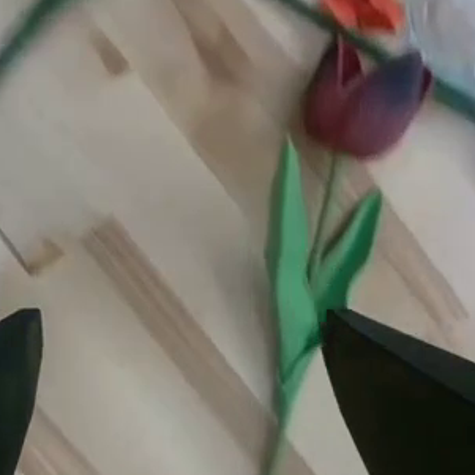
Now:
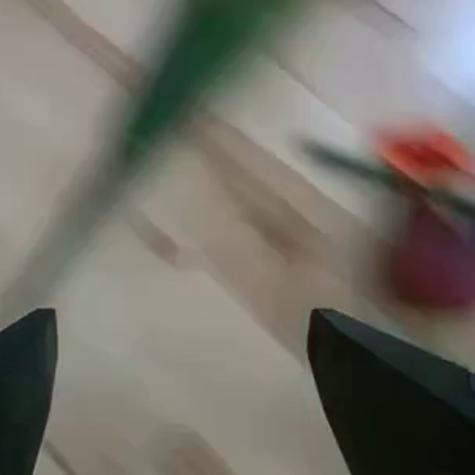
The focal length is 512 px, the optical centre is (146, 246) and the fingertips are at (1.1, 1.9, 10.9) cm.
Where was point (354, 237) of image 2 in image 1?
[281, 70]
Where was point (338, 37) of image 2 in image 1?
out of view
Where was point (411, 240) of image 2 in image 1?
[331, 80]
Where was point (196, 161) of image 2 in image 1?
out of view
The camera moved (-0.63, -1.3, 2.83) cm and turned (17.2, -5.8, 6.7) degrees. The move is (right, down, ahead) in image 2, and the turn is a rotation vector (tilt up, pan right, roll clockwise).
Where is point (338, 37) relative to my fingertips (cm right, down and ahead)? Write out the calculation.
In image 1: out of view, so can't triangulate
Depth ≈ 22.3 cm
Right of the camera = (x - centre x) * depth / focal length = (338 - 146) * 22.3 / 512 = 8.4 cm
Down from the camera = (y - centre y) * depth / focal length = (37 - 246) * 22.3 / 512 = -9.1 cm
Offset = (right, down, depth) - fingertips = (8.4, -9.1, 22.3) - (1.1, 1.9, 10.9) = (7.3, -11.0, 11.4) cm
Between the fingers? no
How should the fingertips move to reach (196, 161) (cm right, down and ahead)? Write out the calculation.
In image 1: out of view, so can't triangulate
Depth ≈ 20.9 cm
Right of the camera = (x - centre x) * depth / focal length = (196 - 146) * 20.9 / 512 = 2.0 cm
Down from the camera = (y - centre y) * depth / focal length = (161 - 246) * 20.9 / 512 = -3.5 cm
Offset = (right, down, depth) - fingertips = (2.0, -3.5, 20.9) - (1.1, 1.9, 10.9) = (0.9, -5.4, 10.0) cm
Between the fingers? no
